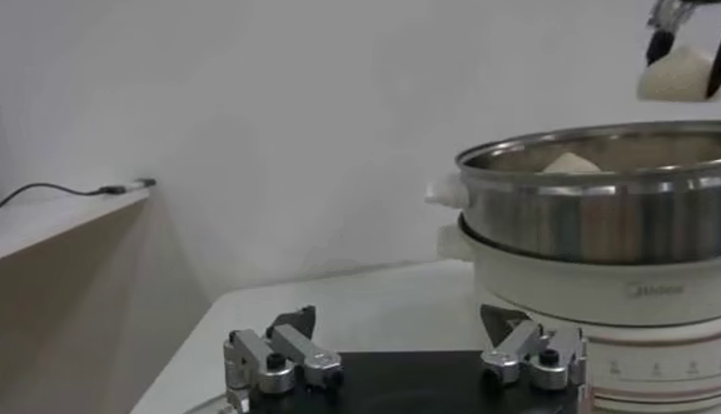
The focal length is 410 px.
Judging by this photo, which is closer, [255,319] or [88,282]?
[255,319]

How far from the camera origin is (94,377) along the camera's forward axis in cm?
81.8

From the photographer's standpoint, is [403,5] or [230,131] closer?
[403,5]

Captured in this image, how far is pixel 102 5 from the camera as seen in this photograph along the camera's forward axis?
66.4cm

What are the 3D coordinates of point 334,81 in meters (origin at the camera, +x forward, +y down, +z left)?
(0.677, -0.203, 0.041)

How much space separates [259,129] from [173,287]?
337 millimetres

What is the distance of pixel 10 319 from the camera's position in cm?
79.2

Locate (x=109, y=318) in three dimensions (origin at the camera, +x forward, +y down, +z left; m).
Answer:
(0.787, 0.211, 0.473)

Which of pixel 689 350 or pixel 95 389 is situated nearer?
pixel 689 350

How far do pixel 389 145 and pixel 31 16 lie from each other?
59.9cm

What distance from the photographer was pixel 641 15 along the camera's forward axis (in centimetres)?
63.4

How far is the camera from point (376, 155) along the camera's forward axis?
70.2 cm

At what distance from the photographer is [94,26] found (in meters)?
0.67

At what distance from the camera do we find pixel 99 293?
775mm

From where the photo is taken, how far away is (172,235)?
74.6cm

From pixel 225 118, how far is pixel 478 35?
43.3cm

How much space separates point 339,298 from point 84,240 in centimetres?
47.9
